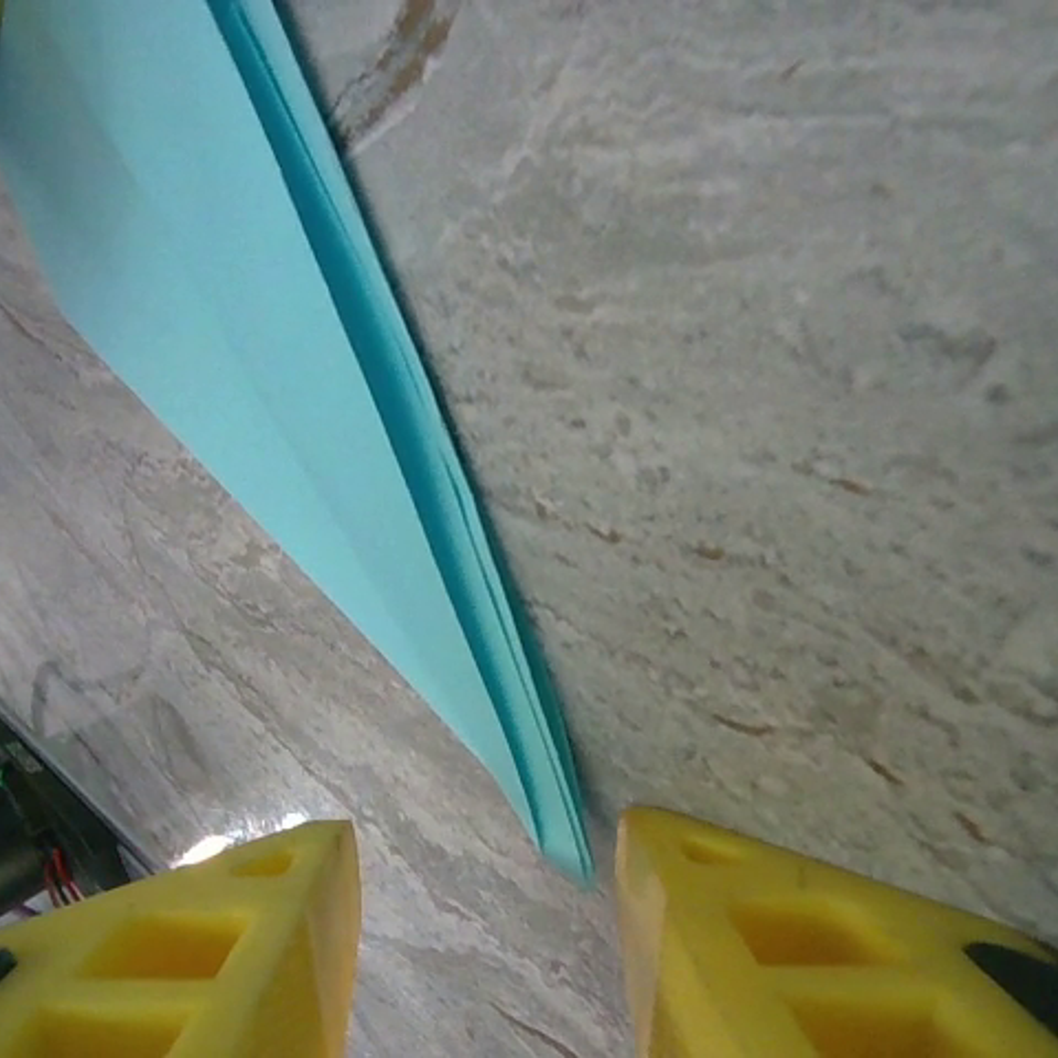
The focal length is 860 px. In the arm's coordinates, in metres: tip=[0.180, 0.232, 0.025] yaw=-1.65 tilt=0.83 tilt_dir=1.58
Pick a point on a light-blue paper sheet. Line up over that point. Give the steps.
Light-blue paper sheet: pixel (159, 137)
Spot straight below the gripper: (553, 806)
Gap right in the image ≈ -0.067 m
Gap up in the image ≈ 0.068 m
Image right, in the arm's axes = (cos(yaw), sin(yaw)) = (cos(-1.65), sin(-1.65)) = (-0.079, -0.997)
Image up, in the arm's axes = (-sin(yaw), cos(yaw)) = (0.997, -0.079)
Move = gap right × image right + gap up × image up = -0.067 × (-0.079, -0.997) + 0.068 × (0.997, -0.079) = (0.073, 0.061) m
Goal = tip + move = (0.180, 0.232) + (0.073, 0.061) = (0.253, 0.293) m
Distance to move = √(0.073² + 0.061²) = 0.095 m
Lined up before the move (within 0.02 m)? 0.095 ≥ 0.02, so no
